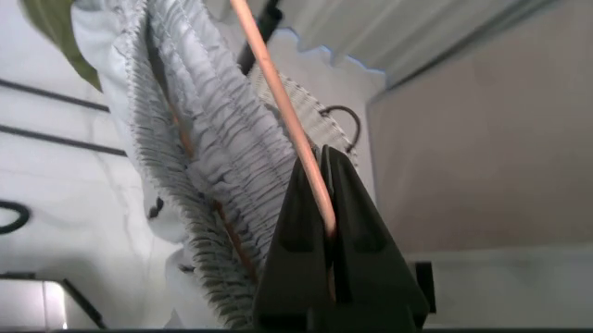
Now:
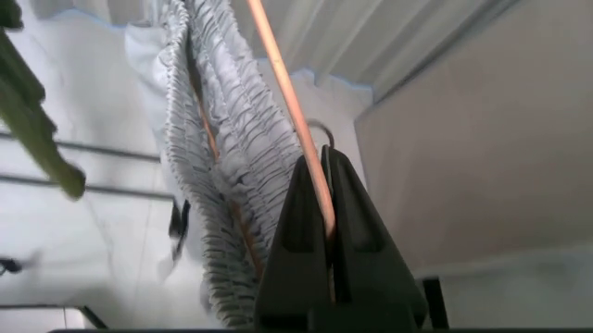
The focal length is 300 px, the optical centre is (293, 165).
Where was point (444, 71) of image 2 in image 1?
[464, 67]
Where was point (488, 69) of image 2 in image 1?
[510, 71]
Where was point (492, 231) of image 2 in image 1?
[491, 227]
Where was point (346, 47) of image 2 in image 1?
[369, 31]
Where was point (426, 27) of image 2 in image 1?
[451, 19]
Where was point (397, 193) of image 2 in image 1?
[402, 181]
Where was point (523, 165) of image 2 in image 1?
[531, 168]
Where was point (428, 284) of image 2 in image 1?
[420, 270]
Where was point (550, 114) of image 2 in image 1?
[565, 122]
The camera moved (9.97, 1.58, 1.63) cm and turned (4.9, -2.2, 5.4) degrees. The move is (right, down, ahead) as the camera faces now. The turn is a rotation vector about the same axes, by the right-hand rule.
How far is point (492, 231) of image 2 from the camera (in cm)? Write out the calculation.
Match in image 1: (491, 227)
Lens distortion: small
Without the rotation = (491, 227) rotated by (-4.9, 2.2, -5.4) degrees = (519, 236)
Parallax in x = 519 - 492 = 27 px
Pixels from centre = 519 - 293 = 226 px
Depth = (focal length * move right - pixels from centre * move ahead) / parallax = (300 * 9.97 - 226 * 1.63) / 27 = (2991 - 368.38) / 27 = 2622.62 / 27 = 97.1 cm
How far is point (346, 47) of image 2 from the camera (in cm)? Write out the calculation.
Match in image 1: (369, 31)
Lens distortion: small
Without the rotation = (369, 31) rotated by (-4.9, 2.2, -5.4) degrees = (367, 53)
Parallax in x = 367 - 346 = 21 px
Pixels from centre = 367 - 293 = 74 px
Depth = (focal length * move right - pixels from centre * move ahead) / parallax = (300 * 9.97 - 74 * 1.63) / 21 = (2991 - 120.62) / 21 = 2870.38 / 21 = 136.7 cm
